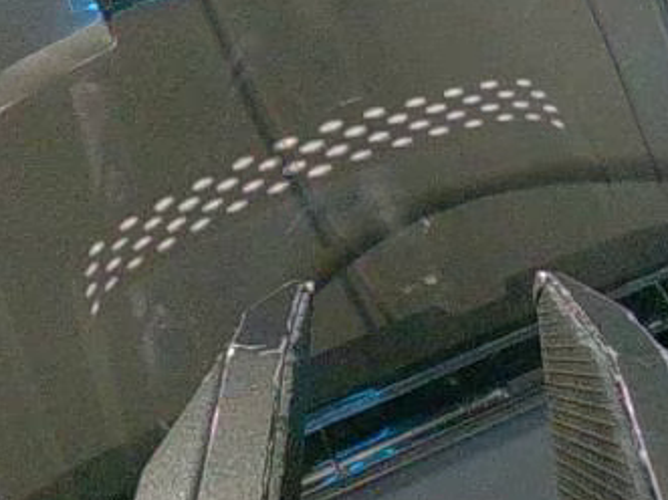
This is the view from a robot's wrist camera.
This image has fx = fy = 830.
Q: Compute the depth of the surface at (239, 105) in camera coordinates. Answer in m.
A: 0.401 m
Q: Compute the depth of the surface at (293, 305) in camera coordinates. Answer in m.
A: 0.097 m
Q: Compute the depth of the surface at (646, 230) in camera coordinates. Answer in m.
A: 0.434 m
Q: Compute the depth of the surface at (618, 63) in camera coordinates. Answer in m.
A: 0.435 m
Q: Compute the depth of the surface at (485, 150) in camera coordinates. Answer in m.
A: 0.421 m
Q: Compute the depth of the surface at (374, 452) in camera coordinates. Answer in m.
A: 0.414 m
